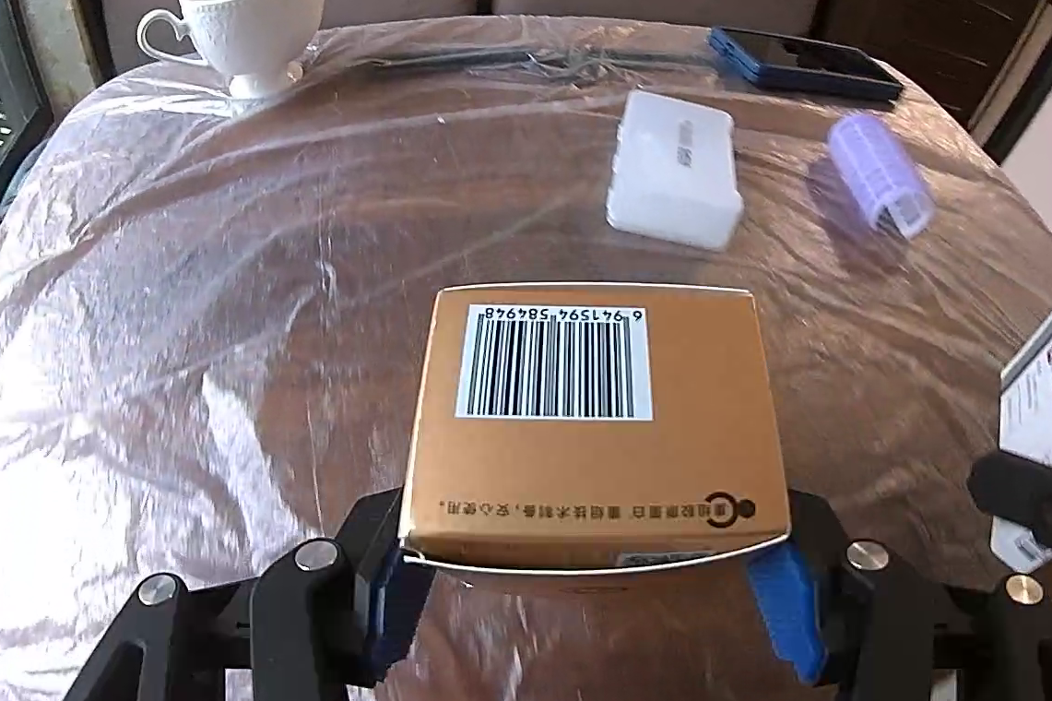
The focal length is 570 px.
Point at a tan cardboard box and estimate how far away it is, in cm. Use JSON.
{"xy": [594, 421], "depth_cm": 7.6}
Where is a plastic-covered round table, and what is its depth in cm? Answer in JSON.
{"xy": [225, 283], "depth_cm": 18.5}
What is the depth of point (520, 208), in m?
0.234
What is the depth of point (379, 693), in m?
0.117
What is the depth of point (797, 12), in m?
1.407
